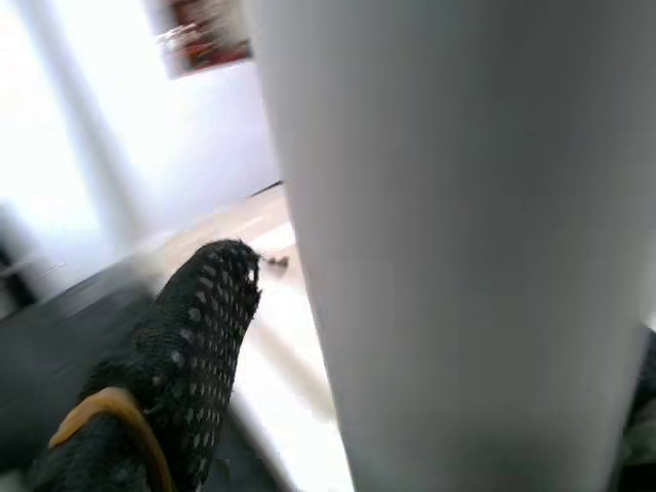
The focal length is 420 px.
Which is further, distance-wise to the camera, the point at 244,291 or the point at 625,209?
the point at 244,291

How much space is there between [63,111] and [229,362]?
899mm

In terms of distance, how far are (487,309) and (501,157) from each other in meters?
0.017

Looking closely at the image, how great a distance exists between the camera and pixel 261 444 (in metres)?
0.266

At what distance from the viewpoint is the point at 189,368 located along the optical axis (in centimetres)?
6.1

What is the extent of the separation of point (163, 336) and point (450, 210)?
0.149 ft

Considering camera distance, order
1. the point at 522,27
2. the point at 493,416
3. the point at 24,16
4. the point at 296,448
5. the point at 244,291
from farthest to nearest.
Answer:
1. the point at 24,16
2. the point at 296,448
3. the point at 244,291
4. the point at 493,416
5. the point at 522,27

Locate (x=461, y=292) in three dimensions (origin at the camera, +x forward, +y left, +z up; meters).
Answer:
(0.043, -0.013, -0.005)

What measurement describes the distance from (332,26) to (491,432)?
2.04 inches

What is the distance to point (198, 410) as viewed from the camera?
6.2cm

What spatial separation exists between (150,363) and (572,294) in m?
0.056

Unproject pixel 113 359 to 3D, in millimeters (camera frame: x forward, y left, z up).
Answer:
(58, 32, -17)

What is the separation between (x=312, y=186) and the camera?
0.045m

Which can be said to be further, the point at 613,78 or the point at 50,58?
the point at 50,58

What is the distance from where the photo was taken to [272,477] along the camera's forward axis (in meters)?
0.246

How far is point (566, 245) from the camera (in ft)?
0.140

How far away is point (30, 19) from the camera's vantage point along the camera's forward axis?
0.725 meters

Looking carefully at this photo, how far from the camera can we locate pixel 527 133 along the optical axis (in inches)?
1.38

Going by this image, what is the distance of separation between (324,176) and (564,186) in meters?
0.022

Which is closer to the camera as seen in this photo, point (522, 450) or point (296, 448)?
point (522, 450)

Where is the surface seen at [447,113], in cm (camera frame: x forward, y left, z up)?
(3.4, -1.0, 1.1)

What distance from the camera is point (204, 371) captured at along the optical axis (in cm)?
6.4

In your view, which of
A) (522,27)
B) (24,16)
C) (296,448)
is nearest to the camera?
(522,27)
